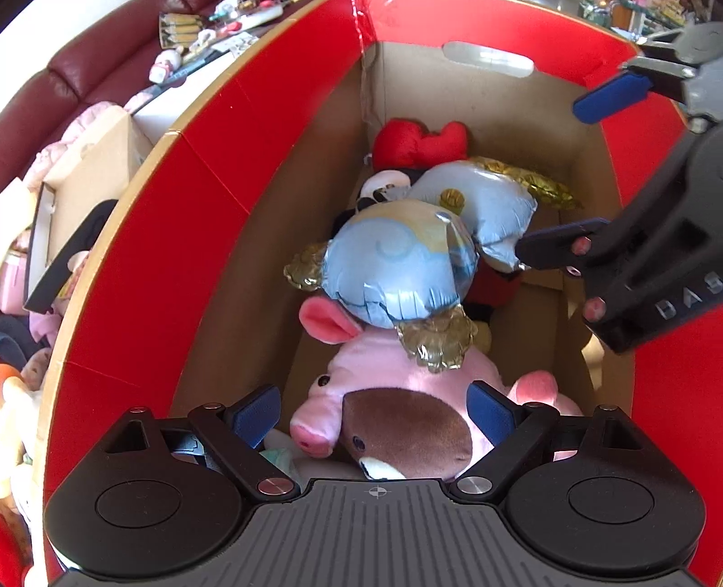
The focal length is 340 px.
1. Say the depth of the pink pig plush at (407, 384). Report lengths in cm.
It's 17.5 cm away.
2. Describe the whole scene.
A camera looks down into a large cardboard box with red sides, which holds a pink pig plush, shiny light blue balloon-like items with gold ends and other soft toys. A black gripper with blue fingertips reaches in from the bottom edge, and part of another dark robotic gripper is at the right. Outside the box, more toys and a dark red sofa are visible on the left.
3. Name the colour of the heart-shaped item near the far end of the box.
Bright red
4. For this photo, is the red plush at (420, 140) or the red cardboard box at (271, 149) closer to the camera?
That's the red cardboard box.
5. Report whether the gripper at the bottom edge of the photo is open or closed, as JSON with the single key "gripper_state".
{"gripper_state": "open"}
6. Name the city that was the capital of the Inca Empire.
The capital of the Inca Empire was Cusco.
